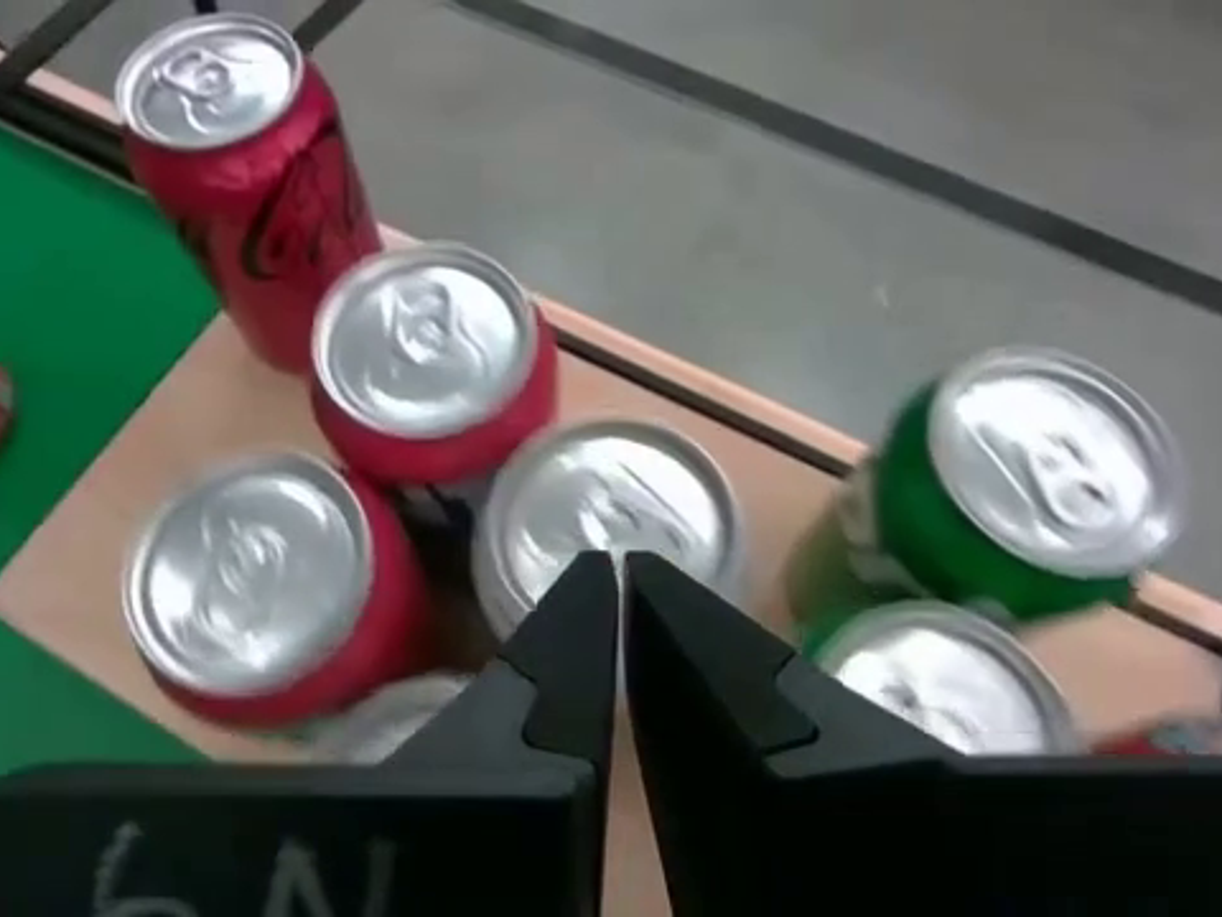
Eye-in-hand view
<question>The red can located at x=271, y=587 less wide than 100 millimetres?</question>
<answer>Yes.</answer>
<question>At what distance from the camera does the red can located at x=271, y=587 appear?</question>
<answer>Around 173 millimetres.</answer>
